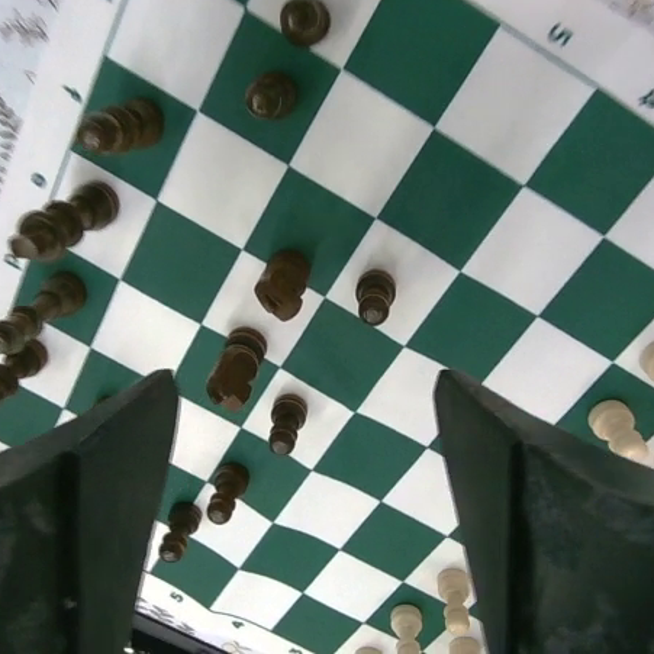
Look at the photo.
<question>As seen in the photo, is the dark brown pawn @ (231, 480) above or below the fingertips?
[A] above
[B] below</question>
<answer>[B]</answer>
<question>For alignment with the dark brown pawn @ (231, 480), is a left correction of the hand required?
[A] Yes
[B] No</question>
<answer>[A]</answer>
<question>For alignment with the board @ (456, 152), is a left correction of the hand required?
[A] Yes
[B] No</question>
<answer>[B]</answer>
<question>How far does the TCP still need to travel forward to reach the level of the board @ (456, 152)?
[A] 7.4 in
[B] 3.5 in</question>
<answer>[B]</answer>
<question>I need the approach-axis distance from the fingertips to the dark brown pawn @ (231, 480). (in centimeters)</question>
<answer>2.6 cm</answer>
